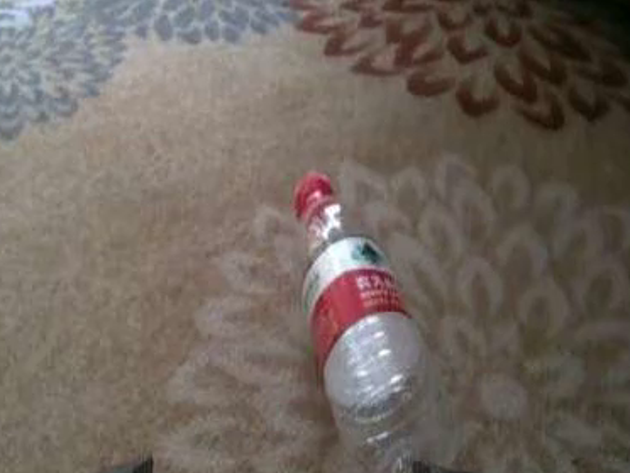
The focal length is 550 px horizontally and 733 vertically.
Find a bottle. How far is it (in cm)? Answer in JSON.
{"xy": [381, 385], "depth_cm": 30.1}
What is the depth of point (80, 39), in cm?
68.6
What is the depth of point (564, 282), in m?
0.43
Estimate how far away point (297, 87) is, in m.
0.61
